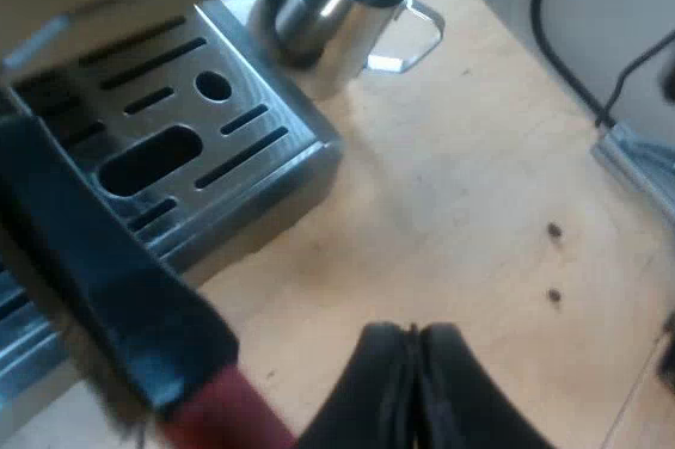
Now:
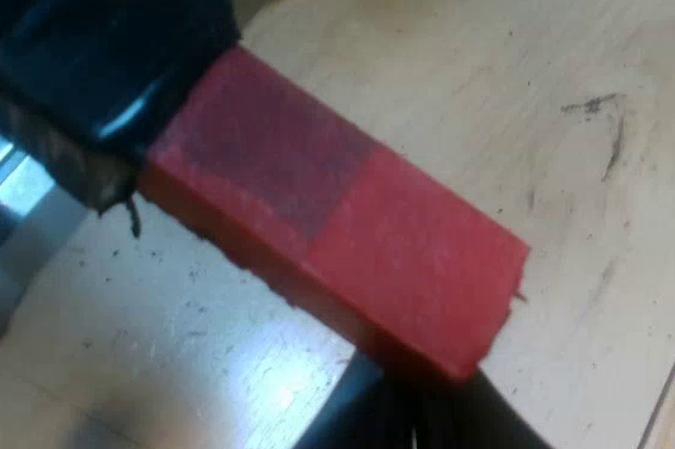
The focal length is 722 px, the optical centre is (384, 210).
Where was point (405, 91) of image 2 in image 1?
[320, 351]
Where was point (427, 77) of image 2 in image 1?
[339, 343]
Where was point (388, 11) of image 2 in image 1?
[319, 286]
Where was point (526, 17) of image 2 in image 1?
[422, 310]
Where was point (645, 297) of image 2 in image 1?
out of view
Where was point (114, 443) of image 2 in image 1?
out of view
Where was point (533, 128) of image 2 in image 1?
hidden
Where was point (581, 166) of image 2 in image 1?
hidden
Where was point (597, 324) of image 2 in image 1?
out of view
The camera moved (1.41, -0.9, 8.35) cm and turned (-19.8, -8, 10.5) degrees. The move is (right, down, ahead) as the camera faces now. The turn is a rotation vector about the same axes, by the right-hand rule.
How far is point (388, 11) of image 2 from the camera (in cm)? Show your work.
Same point in image 1: (319, 286)
Lens distortion: small
With the camera's turn undone = (319, 286) rotated by (19.8, 8, -10.5) degrees = (412, 35)
Disparity in x = 412 − 388 = 24 px
Pixels from centre = 412 − 384 = 28 px
Depth = (focal length × move right − pixels from centre × move ahead) / disparity = (722 × 1.41 − 28 × 8.35) / 24 = (1018.02 − 233.8) / 24 = 784.22 / 24 = 32.7 cm
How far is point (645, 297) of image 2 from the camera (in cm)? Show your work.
Same point in image 1: out of view, so can't triangulate
Depth ≈ 32.9 cm
